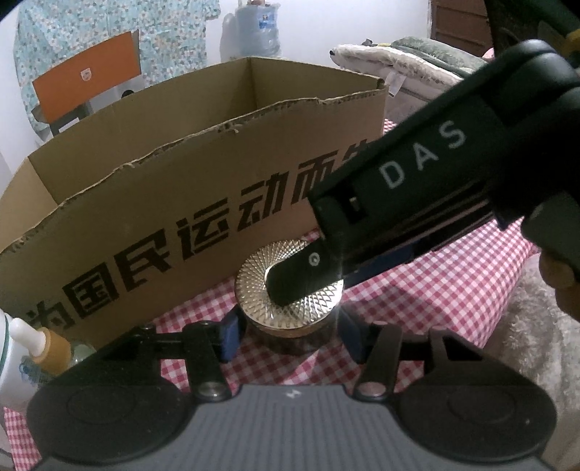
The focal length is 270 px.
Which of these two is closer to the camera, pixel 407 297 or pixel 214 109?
pixel 407 297

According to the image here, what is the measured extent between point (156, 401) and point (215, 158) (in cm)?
11.4

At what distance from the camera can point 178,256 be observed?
15.7cm

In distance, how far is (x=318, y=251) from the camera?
10.1cm

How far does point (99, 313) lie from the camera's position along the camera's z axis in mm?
141

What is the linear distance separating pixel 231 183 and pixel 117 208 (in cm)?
6.5

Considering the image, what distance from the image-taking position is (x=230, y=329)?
0.361ft

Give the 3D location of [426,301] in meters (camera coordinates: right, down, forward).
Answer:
(0.094, 0.038, 0.173)

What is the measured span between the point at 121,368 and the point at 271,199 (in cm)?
13.5

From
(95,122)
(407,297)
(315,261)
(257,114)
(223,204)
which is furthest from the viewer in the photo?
(95,122)

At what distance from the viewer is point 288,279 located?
118 millimetres

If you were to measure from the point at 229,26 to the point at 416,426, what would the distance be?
202.5 centimetres

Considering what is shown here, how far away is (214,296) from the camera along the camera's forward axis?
190 millimetres

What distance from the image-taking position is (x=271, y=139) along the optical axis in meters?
0.141

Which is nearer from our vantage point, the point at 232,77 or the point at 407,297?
the point at 407,297

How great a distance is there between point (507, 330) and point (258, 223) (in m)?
0.256

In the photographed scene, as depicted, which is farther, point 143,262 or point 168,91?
point 168,91

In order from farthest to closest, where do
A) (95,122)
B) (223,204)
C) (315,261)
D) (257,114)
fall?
(95,122) → (223,204) → (257,114) → (315,261)

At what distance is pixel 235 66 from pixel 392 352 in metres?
0.355

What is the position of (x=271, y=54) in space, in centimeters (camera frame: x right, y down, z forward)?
(-14.2, -126.4, 143.8)

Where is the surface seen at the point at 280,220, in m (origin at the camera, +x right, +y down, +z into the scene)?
(-0.009, -0.019, 0.192)

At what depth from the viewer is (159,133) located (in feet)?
0.947

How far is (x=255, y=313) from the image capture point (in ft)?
0.420
